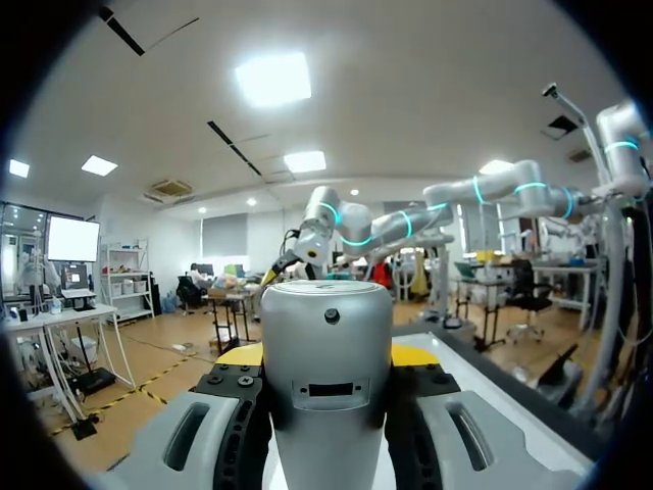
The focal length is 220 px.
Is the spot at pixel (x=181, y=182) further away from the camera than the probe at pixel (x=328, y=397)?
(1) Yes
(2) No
1

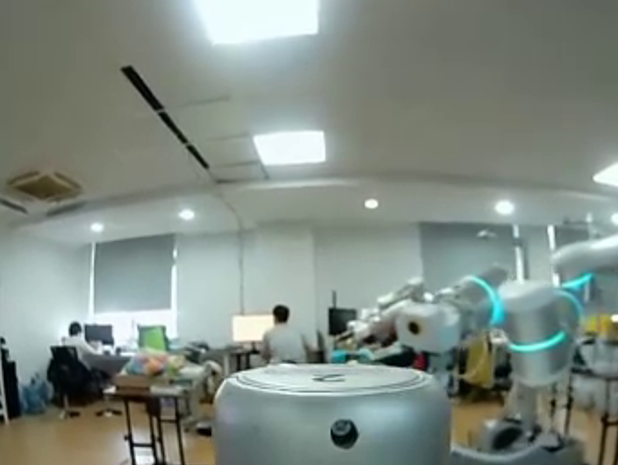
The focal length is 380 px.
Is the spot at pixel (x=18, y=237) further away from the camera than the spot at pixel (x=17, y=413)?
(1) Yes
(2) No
1

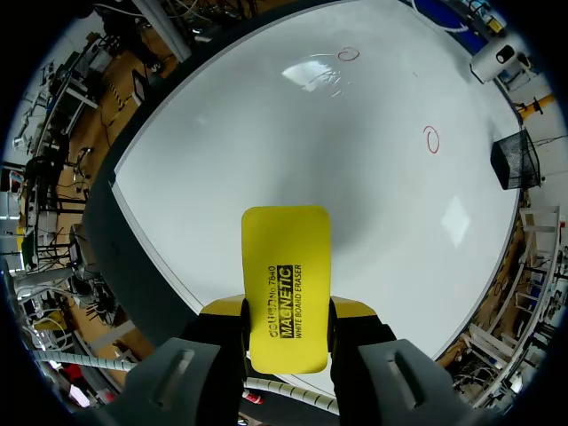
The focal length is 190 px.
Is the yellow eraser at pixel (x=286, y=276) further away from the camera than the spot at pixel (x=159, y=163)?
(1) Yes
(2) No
2

